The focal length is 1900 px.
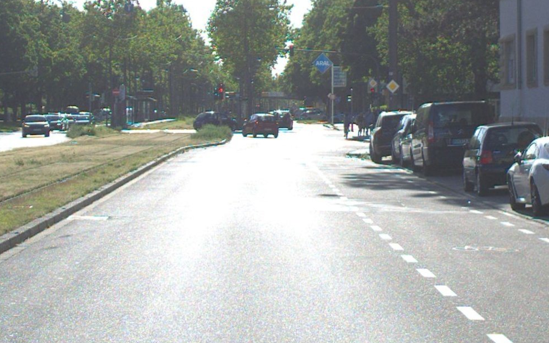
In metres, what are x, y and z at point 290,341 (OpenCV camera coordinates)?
(0.12, 1.25, 14.20)

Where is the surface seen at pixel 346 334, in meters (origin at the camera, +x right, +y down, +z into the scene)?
(0.54, 1.23, 14.42)

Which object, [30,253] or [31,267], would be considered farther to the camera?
[30,253]

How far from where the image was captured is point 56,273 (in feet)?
65.2

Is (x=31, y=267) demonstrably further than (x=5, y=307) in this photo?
Yes

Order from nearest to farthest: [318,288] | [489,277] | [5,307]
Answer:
[5,307] → [318,288] → [489,277]

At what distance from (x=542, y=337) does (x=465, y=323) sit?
3.42 feet

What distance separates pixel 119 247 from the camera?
941 inches

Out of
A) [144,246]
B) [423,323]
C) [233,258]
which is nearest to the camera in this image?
[423,323]

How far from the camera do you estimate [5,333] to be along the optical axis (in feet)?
47.0

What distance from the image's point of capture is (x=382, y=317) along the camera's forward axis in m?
15.8

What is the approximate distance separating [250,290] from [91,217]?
12.4 metres

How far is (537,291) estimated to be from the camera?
60.8 ft

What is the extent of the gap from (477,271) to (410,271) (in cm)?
77

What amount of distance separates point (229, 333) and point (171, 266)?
6.39m

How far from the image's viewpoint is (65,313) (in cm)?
1596

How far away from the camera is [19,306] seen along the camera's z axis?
16429 mm

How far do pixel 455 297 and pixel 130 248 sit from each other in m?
6.97

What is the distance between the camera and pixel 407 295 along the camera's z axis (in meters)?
17.8

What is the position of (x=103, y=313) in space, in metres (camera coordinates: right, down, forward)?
(-1.42, 1.17, 15.89)

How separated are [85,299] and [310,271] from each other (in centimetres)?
407

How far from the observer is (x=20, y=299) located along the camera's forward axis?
17004 millimetres
